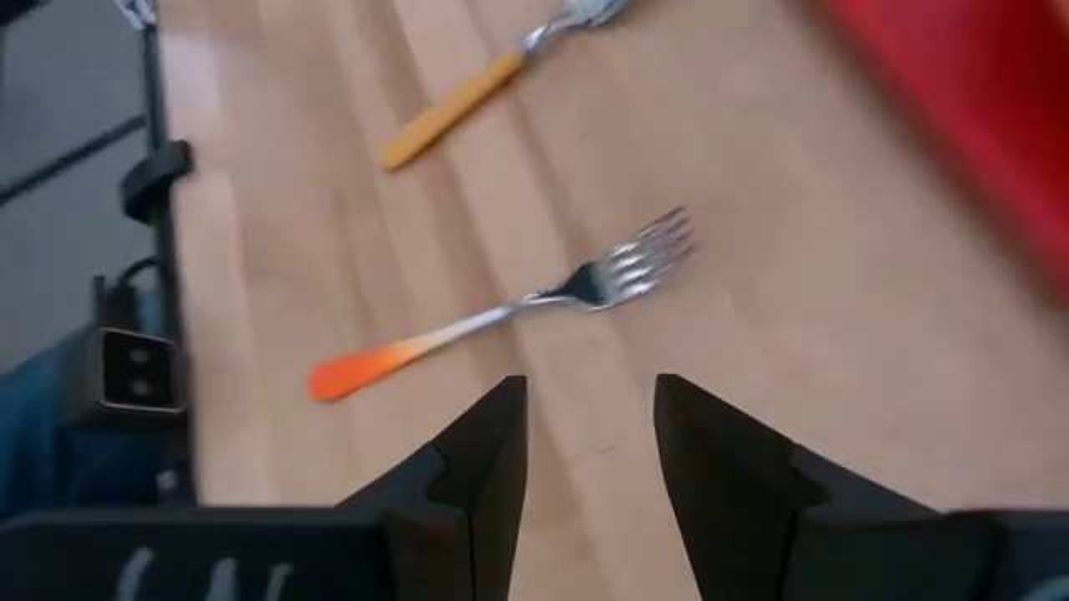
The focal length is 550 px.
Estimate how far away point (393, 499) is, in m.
0.060
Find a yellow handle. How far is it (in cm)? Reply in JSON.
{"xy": [440, 117], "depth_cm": 29.7}
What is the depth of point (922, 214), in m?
0.216
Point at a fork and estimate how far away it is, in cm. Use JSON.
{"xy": [625, 274], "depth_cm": 24.5}
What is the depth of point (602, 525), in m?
0.218
